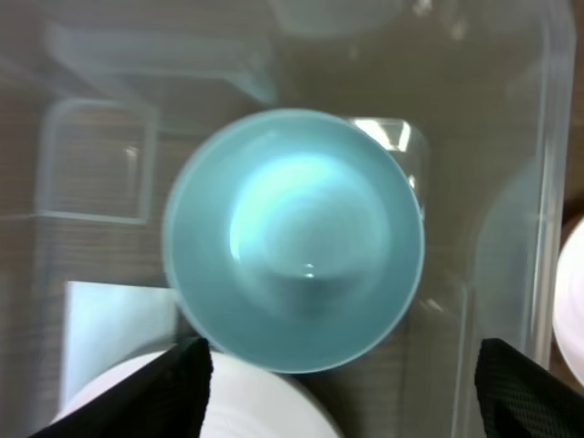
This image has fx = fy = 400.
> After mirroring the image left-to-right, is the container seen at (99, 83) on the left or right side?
right
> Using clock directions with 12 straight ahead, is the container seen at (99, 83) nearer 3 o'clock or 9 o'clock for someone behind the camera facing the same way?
9 o'clock
